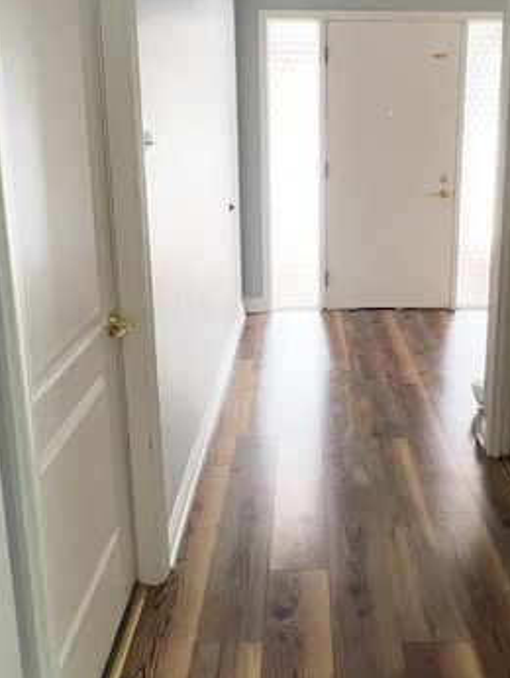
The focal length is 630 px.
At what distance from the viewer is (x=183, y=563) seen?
2.27m

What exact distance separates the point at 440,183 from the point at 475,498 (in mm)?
2585

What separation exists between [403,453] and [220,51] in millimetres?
2371

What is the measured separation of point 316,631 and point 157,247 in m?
1.24

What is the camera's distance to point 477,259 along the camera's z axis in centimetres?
460

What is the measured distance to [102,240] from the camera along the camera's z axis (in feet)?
5.59

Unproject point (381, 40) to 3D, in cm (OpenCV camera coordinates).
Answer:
(88, -209, 399)

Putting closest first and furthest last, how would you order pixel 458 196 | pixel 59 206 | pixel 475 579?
pixel 59 206 < pixel 475 579 < pixel 458 196

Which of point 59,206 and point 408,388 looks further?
point 408,388

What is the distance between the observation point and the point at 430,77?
13.3ft

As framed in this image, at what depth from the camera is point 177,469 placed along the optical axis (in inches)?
93.2

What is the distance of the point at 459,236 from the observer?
449 cm

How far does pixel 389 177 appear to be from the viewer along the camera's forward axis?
4311 mm

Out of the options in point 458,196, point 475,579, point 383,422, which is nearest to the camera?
point 475,579

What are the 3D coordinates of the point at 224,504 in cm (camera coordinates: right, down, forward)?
(-9, 60, 256)

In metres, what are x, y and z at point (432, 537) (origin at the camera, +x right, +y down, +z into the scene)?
(0.65, 0.68, 2.28)

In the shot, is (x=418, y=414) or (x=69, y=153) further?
(x=418, y=414)

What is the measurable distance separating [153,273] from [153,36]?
2.43ft

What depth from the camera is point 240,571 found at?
220 cm

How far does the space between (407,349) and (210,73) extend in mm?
2036

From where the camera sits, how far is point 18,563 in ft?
3.83

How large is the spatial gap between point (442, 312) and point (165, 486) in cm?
304

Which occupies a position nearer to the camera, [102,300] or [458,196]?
[102,300]
